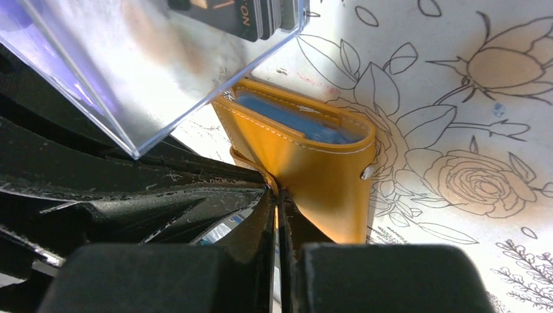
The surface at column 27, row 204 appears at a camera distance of 8.5 cm.
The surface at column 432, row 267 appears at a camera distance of 3.2 cm.
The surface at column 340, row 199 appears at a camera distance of 11.4 cm.
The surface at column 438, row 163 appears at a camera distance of 8.8 cm.
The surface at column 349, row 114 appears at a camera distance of 9.9 cm.
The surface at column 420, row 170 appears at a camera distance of 9.6 cm.
